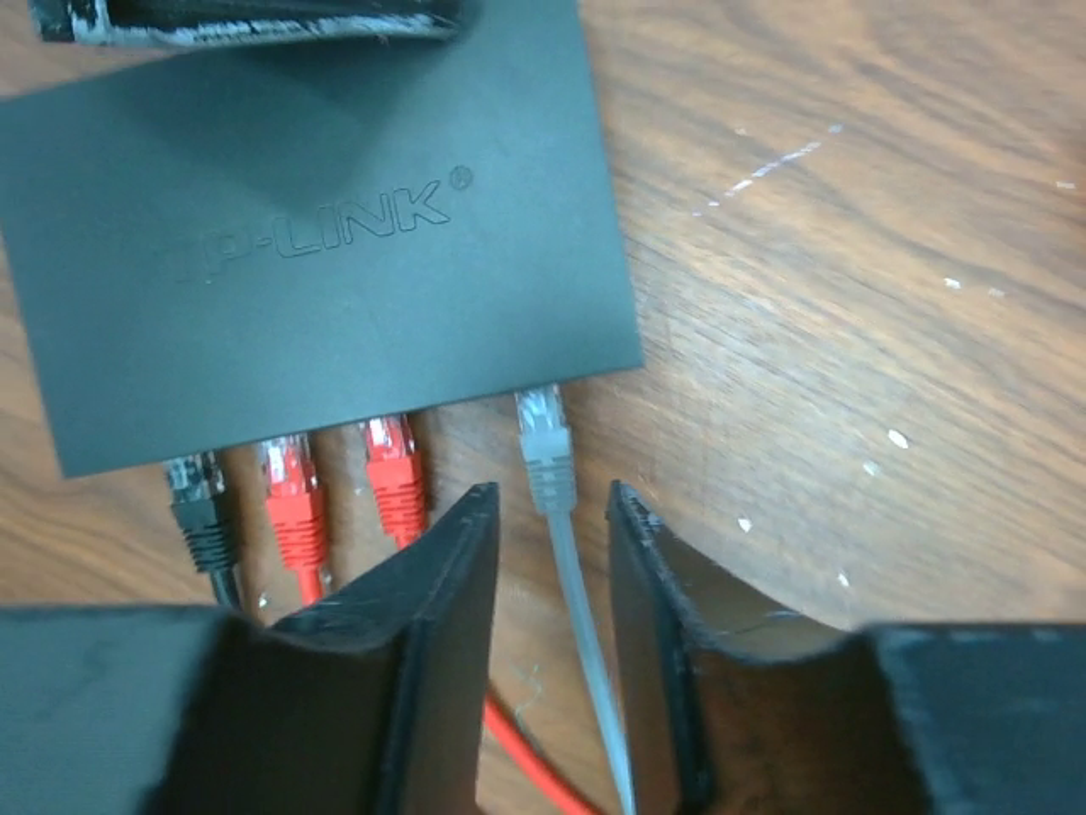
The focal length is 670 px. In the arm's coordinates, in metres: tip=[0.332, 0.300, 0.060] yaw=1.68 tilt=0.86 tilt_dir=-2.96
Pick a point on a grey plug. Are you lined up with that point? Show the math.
Grey plug: pixel (545, 433)
Spot straight below the gripper: (559, 483)
Gap right in the image ≈ -0.004 m
Gap up in the image ≈ 0.013 m
Image right, in the arm's axes = (cos(yaw), sin(yaw)) = (cos(1.68), sin(1.68)) = (-0.109, 0.994)
Image up, in the arm's axes = (-sin(yaw), cos(yaw)) = (-0.994, -0.109)
Move = gap right × image right + gap up × image up = -0.004 × (-0.109, 0.994) + 0.013 × (-0.994, -0.109) = (-0.012, -0.005) m
New position = tip + move = (0.332, 0.300) + (-0.012, -0.005) = (0.320, 0.295) m
Length of the move = √((-0.012)² + (-0.005)²) = 0.013 m
Lined up (within 0.02 m)? 0.013 < 0.02, so yes
